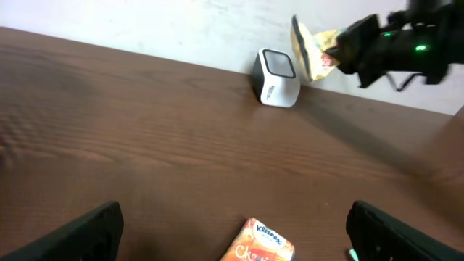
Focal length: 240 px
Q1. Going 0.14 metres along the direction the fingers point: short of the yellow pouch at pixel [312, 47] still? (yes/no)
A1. Yes.

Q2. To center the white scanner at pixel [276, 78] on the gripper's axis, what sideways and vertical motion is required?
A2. Right by 8.8 centimetres and down by 4.4 centimetres.

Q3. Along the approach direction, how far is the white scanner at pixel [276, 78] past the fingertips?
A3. Roughly 41.1 centimetres.

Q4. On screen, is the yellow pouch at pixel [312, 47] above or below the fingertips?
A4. Above.

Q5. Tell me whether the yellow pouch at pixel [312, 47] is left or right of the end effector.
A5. Right.

